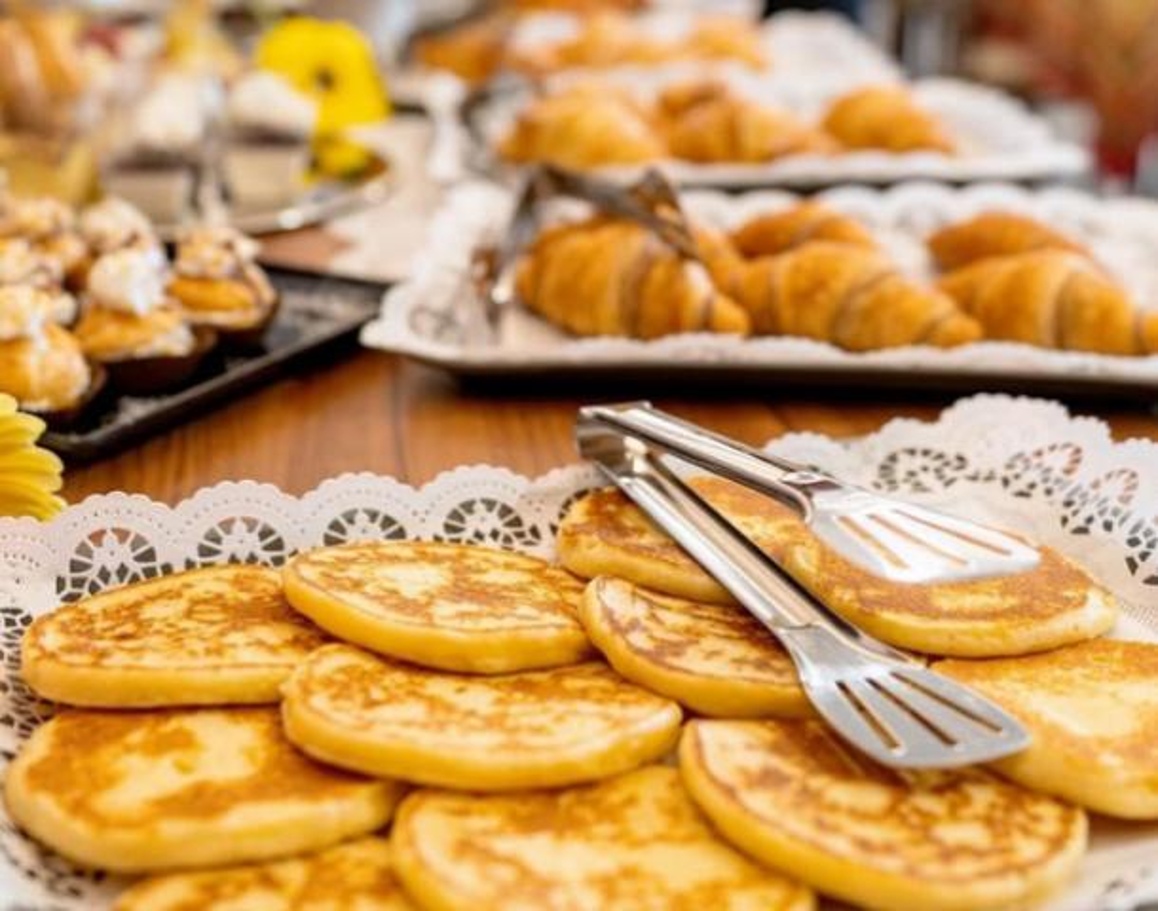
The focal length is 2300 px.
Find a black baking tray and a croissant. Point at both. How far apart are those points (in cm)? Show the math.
Black baking tray: at (228, 372), depth ≈ 97.4 cm
Croissant: at (849, 300), depth ≈ 101.7 cm
Difference in the image plane ≈ 27.0 cm
Depth difference = 101.7 - 97.4 = 4.3 cm
Total distance = √(difference in the image plane² + depth difference²) = √(27.0² + 4.3²) = 27.3 cm
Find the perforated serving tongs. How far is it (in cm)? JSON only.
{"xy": [836, 505], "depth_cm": 72.7}
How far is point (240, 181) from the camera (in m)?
1.29
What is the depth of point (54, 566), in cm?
78.4
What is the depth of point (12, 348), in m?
0.90
